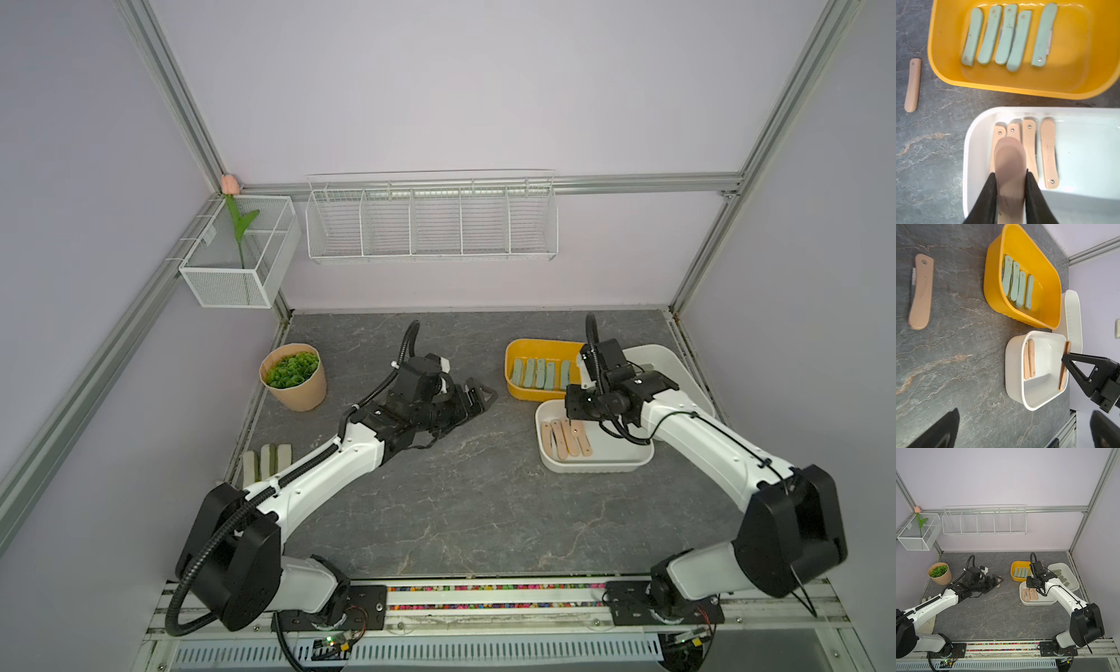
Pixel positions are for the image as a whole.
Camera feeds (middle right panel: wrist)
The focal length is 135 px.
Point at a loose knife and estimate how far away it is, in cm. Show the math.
Pixel: (920, 292)
Edge pixels: (918, 329), (924, 254)
Size in pixels = sqrt((924 - 918)**2 + (329 - 254)**2) = 75 px
Actual size ~ 10.1 cm
Depth = focal length * actual size / size in pixels = 135 * 10.1 / 75 = 18.2 cm
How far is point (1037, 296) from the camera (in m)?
0.420
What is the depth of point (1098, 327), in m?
0.637
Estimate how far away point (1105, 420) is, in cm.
8.2
